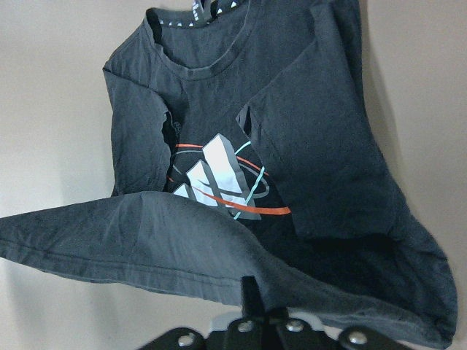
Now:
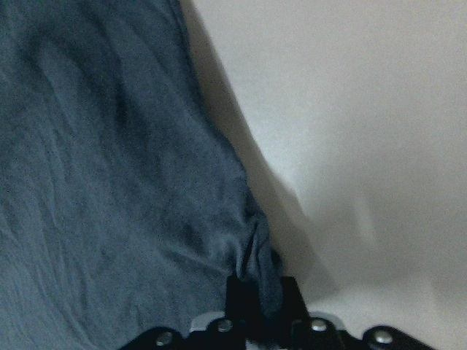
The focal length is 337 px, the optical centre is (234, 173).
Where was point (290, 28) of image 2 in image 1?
out of view
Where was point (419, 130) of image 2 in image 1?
out of view
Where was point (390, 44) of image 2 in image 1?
out of view
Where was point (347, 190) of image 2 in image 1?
out of view
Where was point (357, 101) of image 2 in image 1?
out of view
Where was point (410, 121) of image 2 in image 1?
out of view
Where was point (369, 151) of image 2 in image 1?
out of view
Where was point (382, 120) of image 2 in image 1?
out of view
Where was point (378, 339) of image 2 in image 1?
on the gripper
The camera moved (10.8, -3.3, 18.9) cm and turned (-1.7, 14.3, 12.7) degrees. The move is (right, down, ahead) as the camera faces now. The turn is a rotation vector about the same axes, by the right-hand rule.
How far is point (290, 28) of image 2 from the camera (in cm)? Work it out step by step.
Same point in image 1: out of view, so can't triangulate
Depth by eye ≈ 13.9 cm
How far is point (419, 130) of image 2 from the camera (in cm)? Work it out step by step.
Same point in image 1: out of view, so can't triangulate
Depth by eye ≈ 13.3 cm
